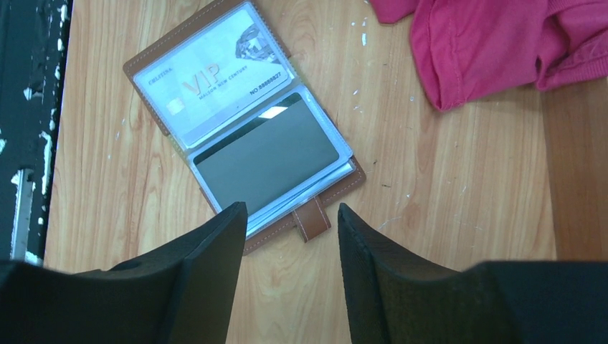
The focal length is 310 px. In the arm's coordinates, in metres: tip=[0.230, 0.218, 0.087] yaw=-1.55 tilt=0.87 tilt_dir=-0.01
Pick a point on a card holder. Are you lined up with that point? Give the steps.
Card holder: pixel (203, 111)
Going straight down, the gripper lands at: (289, 199)
Offset right in the image ≈ -0.059 m
Offset up in the image ≈ 0.059 m
Image right, in the arm's axes = (cos(yaw), sin(yaw)) = (cos(-1.55), sin(-1.55)) = (0.021, -1.000)
Image up, in the arm's axes = (-sin(yaw), cos(yaw)) = (1.000, 0.021)
Move = offset right · image right + offset up · image up = -0.059 · (0.021, -1.000) + 0.059 · (1.000, 0.021) = (0.058, 0.060) m
Goal = tip + move = (0.230, 0.218) + (0.058, 0.060) = (0.288, 0.278) m
Distance to move = √(0.058² + 0.060²) = 0.083 m
Lined up (within 0.02 m)? 0.083 ≥ 0.02, so no
